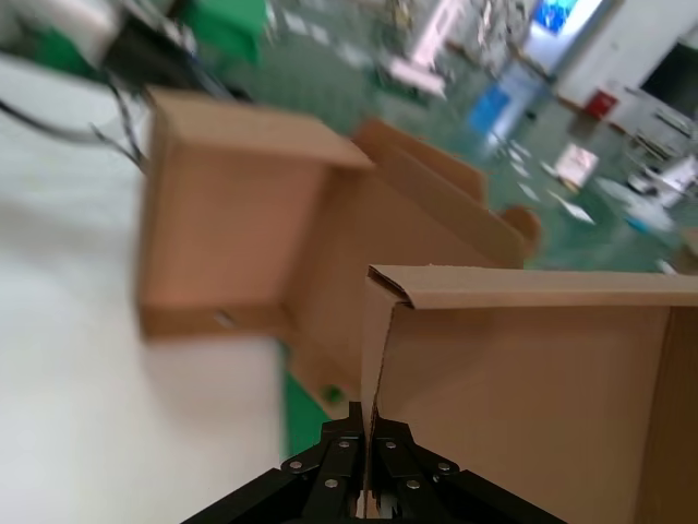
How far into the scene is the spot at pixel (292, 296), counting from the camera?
Roughly 0.537 m.
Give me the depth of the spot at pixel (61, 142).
Roughly 0.574 m.
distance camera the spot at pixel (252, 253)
Roughly 0.484 m.
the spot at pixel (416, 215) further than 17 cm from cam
Yes.
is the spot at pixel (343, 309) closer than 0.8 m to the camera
Yes.
